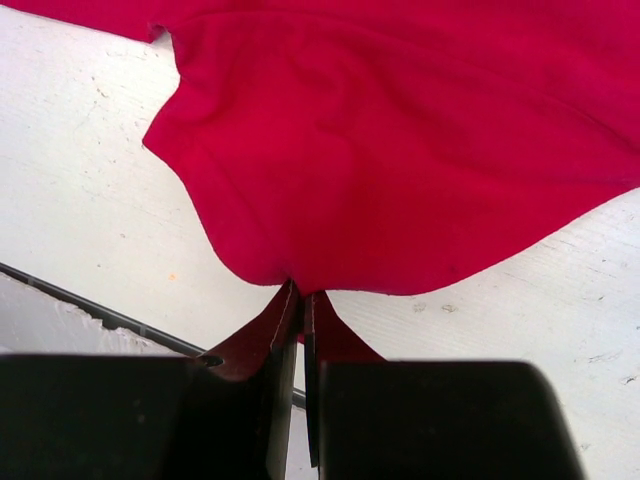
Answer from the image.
> Give a pixel on the cloth, and its distance along the optical axis in inches.
(x=400, y=149), 7 inches
